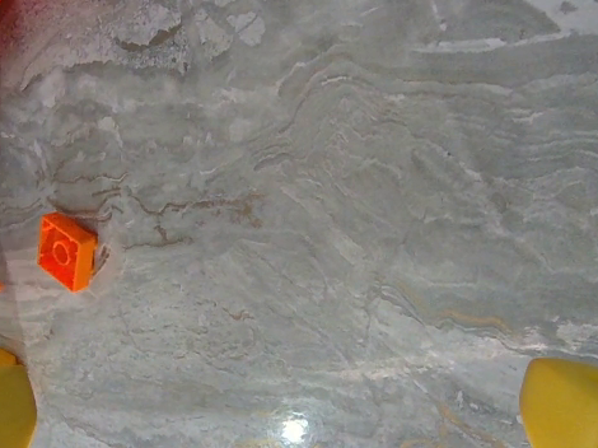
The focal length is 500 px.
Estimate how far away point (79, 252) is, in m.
0.249
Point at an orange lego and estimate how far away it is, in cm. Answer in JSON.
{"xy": [65, 243], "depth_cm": 25.5}
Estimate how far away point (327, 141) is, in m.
0.177
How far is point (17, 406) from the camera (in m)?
0.089
